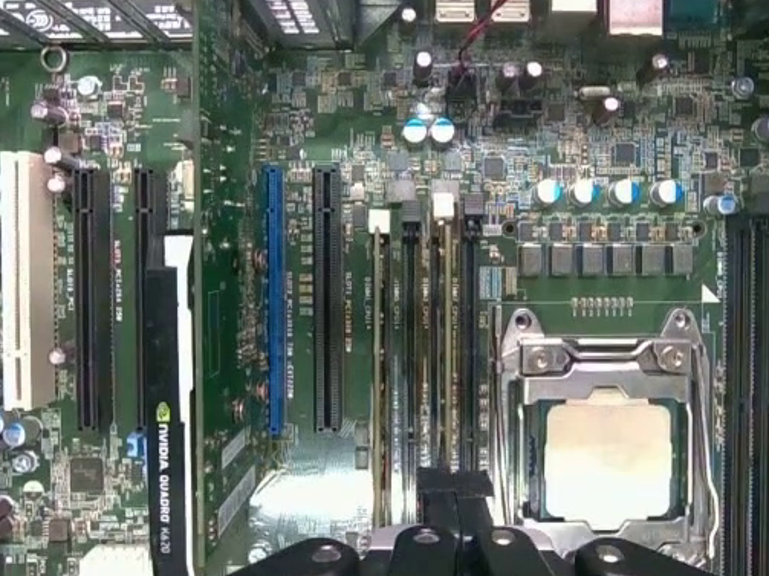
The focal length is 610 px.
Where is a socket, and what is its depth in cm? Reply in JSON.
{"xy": [607, 439], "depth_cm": 20.6}
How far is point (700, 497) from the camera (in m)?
0.21
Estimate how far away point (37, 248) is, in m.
0.20
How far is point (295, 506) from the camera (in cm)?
21.3
